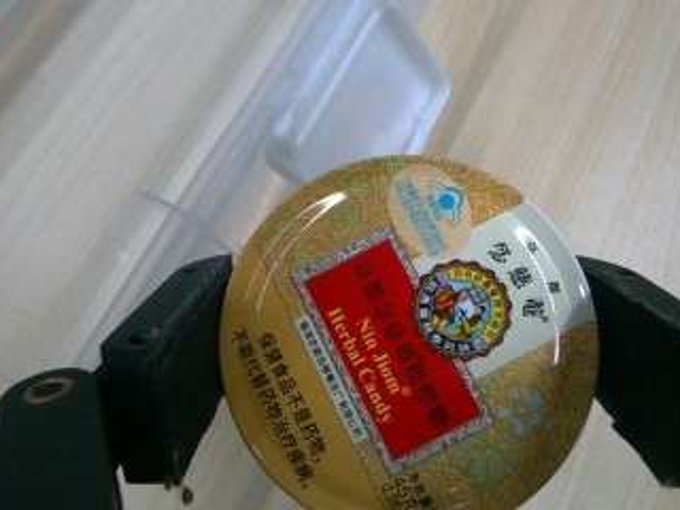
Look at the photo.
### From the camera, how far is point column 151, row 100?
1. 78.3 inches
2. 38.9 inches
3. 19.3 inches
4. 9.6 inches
4. 9.6 inches

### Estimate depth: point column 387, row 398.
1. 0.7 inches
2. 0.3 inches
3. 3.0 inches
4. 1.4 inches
3. 3.0 inches

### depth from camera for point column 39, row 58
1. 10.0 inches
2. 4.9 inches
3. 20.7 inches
1. 10.0 inches

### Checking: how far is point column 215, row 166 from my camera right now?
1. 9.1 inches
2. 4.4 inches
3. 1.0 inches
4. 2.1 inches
1. 9.1 inches

